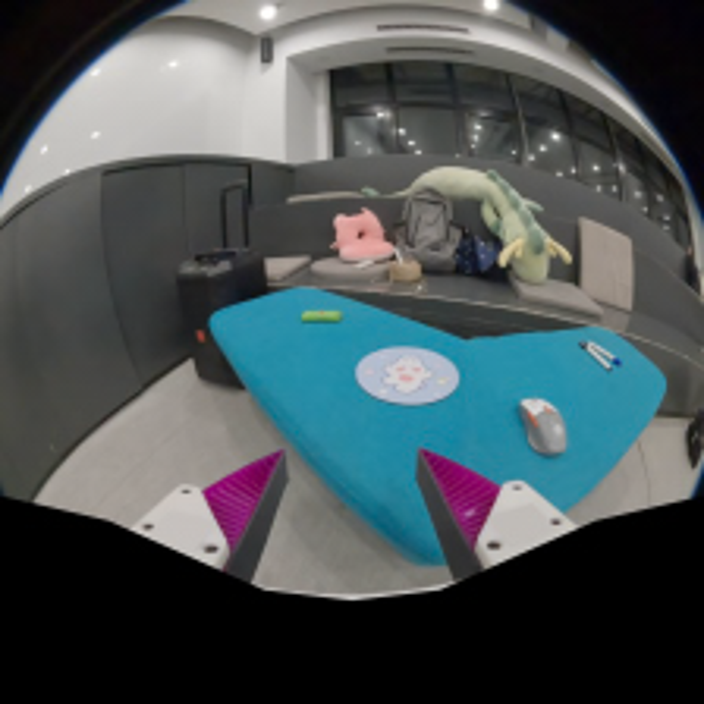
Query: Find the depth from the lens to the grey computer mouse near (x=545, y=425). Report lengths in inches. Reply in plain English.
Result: The grey computer mouse near (x=545, y=425) sits 12.7 inches from the camera.
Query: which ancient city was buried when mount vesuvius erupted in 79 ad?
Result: pompeii was buried by the eruption, along with nearby towns like herculaneum.
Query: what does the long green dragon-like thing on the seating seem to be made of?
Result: soft plush fabric
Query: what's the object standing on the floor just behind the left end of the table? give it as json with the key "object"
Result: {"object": "suitcase"}
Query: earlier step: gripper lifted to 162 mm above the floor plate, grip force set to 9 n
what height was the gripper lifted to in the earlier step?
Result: it was lifted to 162 mm above the floor plate.
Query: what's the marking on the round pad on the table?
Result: a white cartoon character
